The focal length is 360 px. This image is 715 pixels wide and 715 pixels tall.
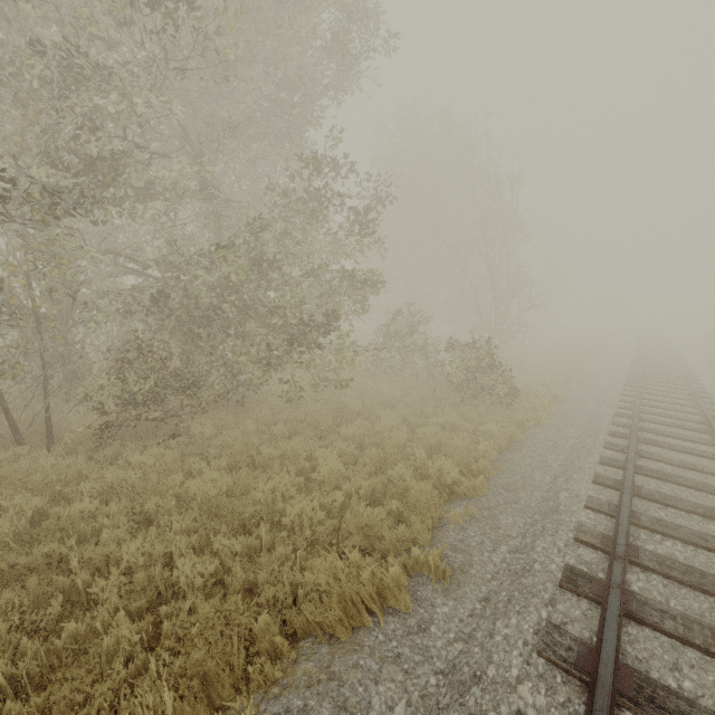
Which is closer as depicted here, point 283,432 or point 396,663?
point 396,663

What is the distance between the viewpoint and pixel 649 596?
3844 mm

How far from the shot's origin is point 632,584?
3.98 m

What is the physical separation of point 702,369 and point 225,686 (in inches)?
1017

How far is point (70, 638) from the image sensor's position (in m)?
3.67

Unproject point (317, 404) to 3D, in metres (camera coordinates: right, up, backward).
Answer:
(-1.27, -1.53, -11.48)

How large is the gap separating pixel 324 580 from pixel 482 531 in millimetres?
2460

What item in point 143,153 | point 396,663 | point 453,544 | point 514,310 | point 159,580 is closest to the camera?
point 396,663

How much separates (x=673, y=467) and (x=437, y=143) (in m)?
26.0

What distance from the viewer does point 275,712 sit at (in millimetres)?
2832

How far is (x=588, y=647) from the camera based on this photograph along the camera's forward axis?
3166 millimetres

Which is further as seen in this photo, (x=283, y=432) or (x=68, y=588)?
(x=283, y=432)

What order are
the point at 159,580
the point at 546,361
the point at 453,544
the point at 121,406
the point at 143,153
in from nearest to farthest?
the point at 159,580
the point at 453,544
the point at 143,153
the point at 121,406
the point at 546,361

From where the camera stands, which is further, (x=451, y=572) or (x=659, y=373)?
(x=659, y=373)

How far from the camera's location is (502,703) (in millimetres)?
2756

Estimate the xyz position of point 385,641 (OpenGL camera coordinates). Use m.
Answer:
(0.27, -2.67, -3.36)

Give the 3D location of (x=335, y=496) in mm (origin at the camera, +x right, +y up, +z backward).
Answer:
(-371, -2366, -6082)

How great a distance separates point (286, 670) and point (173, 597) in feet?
6.35

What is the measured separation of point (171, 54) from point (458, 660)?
1229cm

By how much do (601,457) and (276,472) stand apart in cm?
645

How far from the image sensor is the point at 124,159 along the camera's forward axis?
241 inches

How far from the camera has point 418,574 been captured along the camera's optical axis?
13.8ft

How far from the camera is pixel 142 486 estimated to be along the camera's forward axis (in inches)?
228
